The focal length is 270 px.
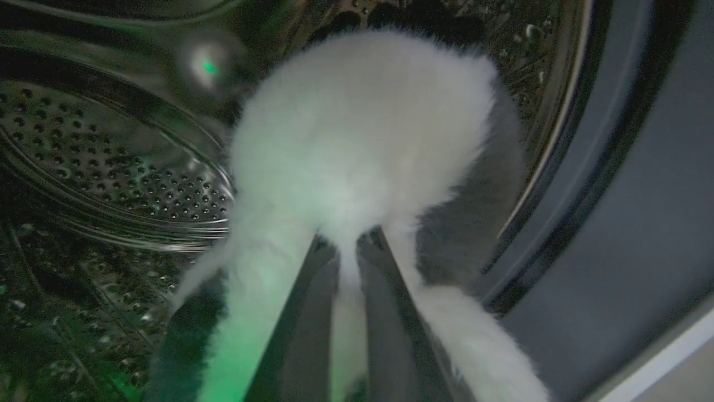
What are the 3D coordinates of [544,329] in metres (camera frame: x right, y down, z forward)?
(0.106, 0.075, 0.148)

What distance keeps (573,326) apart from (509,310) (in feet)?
0.115

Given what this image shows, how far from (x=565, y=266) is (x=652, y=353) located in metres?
0.049

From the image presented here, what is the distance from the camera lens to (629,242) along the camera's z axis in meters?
0.119

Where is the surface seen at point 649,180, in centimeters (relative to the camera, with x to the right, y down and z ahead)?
(12.4, -0.6, 10.9)

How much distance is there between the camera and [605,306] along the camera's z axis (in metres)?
0.127

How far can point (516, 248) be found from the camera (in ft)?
0.562

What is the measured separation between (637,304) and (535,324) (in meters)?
0.051

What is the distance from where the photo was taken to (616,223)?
123 millimetres

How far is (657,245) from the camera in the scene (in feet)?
0.358

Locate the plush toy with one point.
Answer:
(357, 134)

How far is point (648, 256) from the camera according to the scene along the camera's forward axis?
0.369 feet

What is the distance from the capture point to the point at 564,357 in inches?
5.35

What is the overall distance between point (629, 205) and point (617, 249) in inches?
0.86

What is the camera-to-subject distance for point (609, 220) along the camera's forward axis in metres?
0.126
